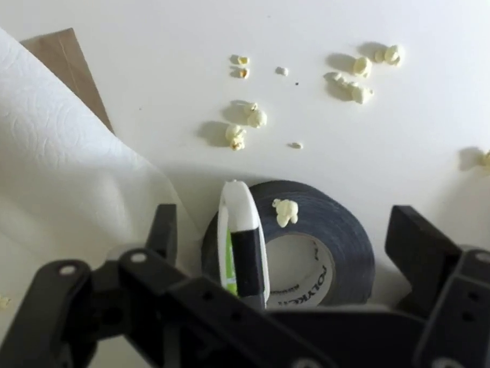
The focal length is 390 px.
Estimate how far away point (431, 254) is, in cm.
12.9
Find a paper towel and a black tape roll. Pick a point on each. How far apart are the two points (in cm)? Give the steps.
Paper towel: pixel (21, 158), depth: about 33.4 cm
Black tape roll: pixel (326, 223), depth: about 34.1 cm
Difference across the image: about 26.6 cm
Depth difference = 34.1 - 33.4 = 0.7 cm
Straight-line distance = sqrt(difference across the image^2 + depth difference^2) = sqrt(26.6^2 + 0.7^2) = 26.6 cm
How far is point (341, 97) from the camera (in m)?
0.370
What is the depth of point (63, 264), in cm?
10.7
